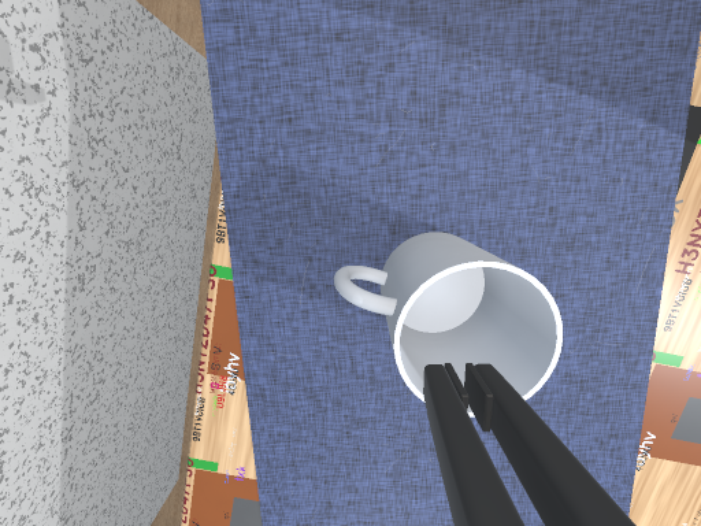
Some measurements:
What's the camera depth reading for the mug @ (x=460, y=311)? 0.290m
What's the camera depth reading for point (x=430, y=40)? 0.252m
What's the camera depth reading for point (x=160, y=188)? 0.842m
What's the camera depth reading for point (x=263, y=122)? 0.266m
What's the camera depth reading for point (x=218, y=304)? 0.298m
What's the camera depth reading for point (x=577, y=328)? 0.296m
